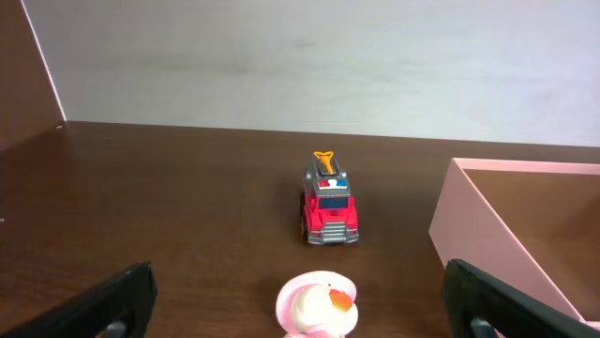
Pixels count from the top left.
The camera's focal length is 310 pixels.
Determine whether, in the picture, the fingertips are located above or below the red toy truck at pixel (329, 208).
Below.
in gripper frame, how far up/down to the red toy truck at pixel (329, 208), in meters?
0.114 m down.
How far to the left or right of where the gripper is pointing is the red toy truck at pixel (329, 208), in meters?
0.032 m to the right.
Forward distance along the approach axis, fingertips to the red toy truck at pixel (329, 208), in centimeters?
21.1 cm.
